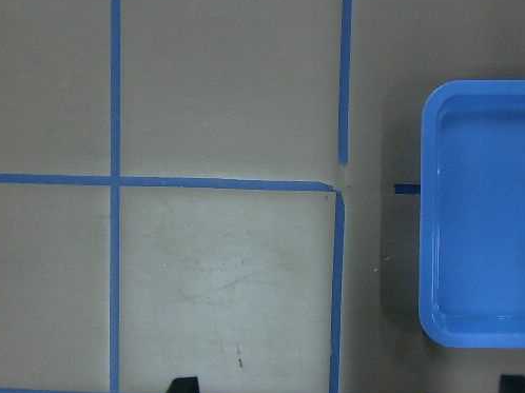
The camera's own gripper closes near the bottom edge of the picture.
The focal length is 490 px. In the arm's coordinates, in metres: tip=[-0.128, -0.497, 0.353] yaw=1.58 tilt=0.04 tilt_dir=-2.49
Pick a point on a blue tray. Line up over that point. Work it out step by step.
Blue tray: at (518, 152)
Going straight down, the gripper lands at: (335, 236)
Error right in the picture: about 0.190 m
Error up in the picture: about 0.087 m
Picture right, in the arm's axes = (cos(yaw), sin(yaw)) = (cos(1.58), sin(1.58)) = (-0.009, 1.000)
Picture up, in the arm's axes = (-sin(yaw), cos(yaw)) = (-1.000, -0.009)
Move = error right * picture right + error up * picture up = 0.190 * (-0.009, 1.000) + 0.087 * (-1.000, -0.009) = (-0.089, 0.189) m
New position = tip + move = (-0.128, -0.497) + (-0.089, 0.189) = (-0.217, -0.308) m
Distance to move = sqrt((-0.089)^2 + 0.189^2) = 0.209 m
Lined up to begin with (within 0.02 m)? 0.209 >= 0.02, so no
